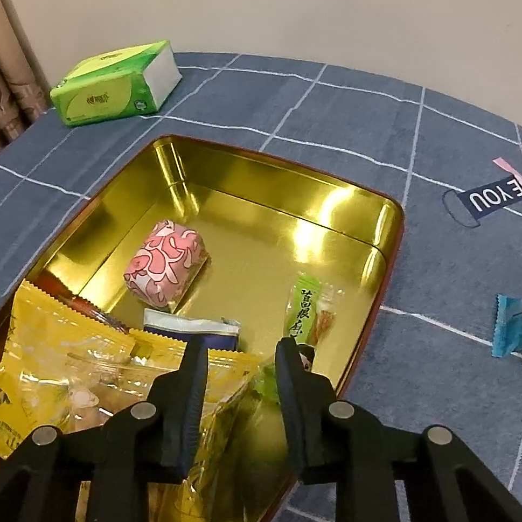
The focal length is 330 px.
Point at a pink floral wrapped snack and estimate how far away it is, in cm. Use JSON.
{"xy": [167, 263], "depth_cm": 18.9}
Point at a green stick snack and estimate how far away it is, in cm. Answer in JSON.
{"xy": [310, 309], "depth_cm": 17.6}
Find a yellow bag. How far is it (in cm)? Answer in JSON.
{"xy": [70, 371], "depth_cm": 13.7}
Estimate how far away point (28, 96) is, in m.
0.65
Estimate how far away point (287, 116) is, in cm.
29.8
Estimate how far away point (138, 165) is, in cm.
21.9
